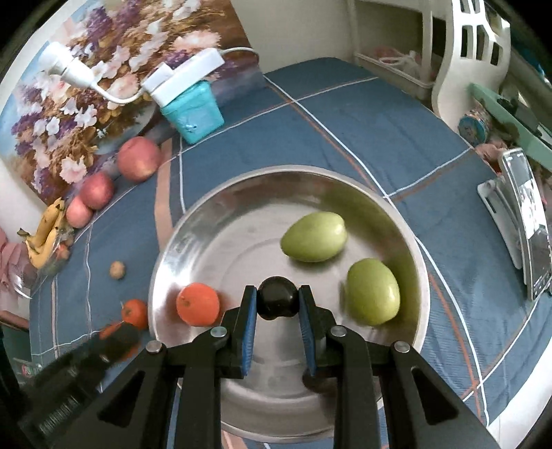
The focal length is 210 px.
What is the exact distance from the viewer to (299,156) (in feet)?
0.736

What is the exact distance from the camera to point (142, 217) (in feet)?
0.828

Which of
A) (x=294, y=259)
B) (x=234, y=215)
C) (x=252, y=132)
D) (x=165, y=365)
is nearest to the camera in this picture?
(x=165, y=365)

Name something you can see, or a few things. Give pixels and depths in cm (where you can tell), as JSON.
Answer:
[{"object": "dark round fruit", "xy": [276, 302], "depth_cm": 11.1}, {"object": "steel bowl", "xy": [374, 230], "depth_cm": 16.0}, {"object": "stand", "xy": [499, 221]}]

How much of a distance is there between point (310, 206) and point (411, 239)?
3.76 inches

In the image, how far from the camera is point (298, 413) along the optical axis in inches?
4.65

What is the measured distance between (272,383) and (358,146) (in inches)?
10.00

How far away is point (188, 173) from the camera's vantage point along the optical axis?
25.8 centimetres

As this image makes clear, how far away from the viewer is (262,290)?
116 millimetres

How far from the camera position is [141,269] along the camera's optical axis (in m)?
0.219

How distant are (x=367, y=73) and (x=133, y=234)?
19.22 inches

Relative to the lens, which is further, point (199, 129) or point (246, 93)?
point (246, 93)

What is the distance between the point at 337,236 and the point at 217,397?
12.9 centimetres

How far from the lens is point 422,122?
210mm

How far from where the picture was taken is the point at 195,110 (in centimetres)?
25.3

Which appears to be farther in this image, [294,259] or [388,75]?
[388,75]

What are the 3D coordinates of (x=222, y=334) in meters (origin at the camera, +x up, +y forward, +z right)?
(-0.039, 0.077, -0.021)

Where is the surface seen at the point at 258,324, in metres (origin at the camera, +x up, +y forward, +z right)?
(-0.073, 0.166, -0.014)
